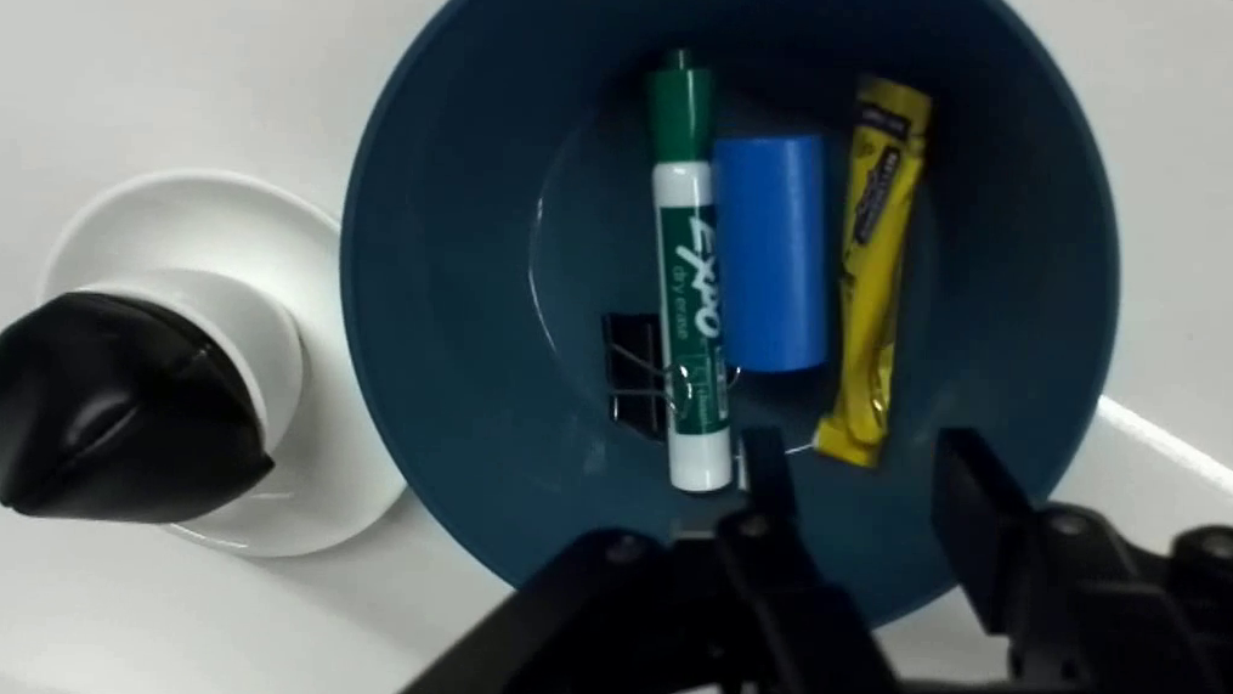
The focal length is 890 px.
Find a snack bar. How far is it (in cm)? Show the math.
Location: (881, 260)
Opposite edges: (850, 464), (897, 82)
Size in pixels = sqrt((897 - 850)^2 + (464 - 82)^2) = 385 px
Real size: about 10.8 cm
Depth = focal length * real size / size in pixels = 890 * 10.8 / 385 = 25.0 cm
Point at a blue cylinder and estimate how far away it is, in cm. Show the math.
Location: (774, 254)
Opposite edges: (768, 135), (779, 373)
Size in pixels = sqrt((779 - 768)^2 + (373 - 135)^2) = 238 px
Real size: about 6.2 cm
Depth = focal length * real size / size in pixels = 890 * 6.2 / 238 = 23.2 cm
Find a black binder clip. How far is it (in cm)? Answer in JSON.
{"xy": [635, 377], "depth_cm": 26.3}
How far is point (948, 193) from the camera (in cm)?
24.0
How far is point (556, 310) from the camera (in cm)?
26.5
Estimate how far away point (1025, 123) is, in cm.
19.3
